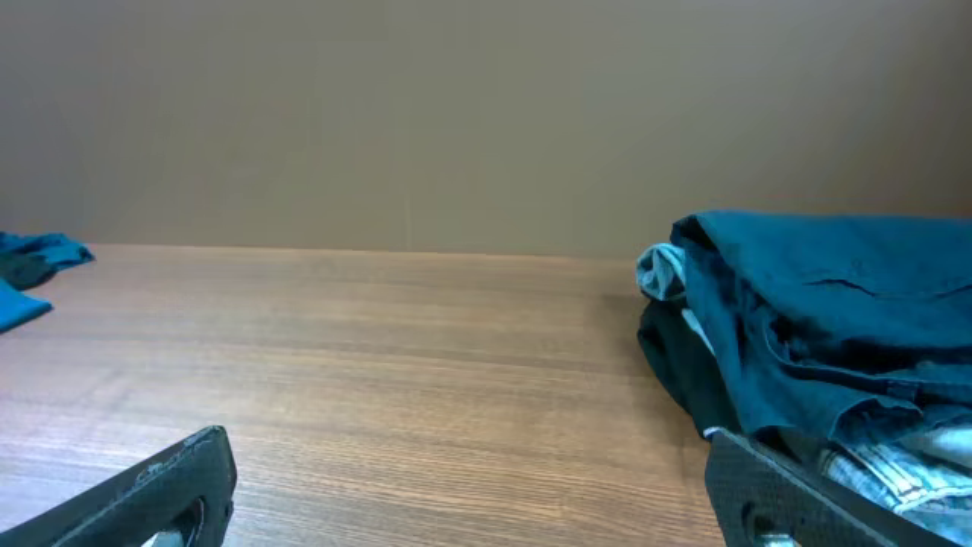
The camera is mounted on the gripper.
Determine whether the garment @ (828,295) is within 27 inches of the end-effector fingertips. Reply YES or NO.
YES
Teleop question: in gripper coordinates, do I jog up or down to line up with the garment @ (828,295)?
down
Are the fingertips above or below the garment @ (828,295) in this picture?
below
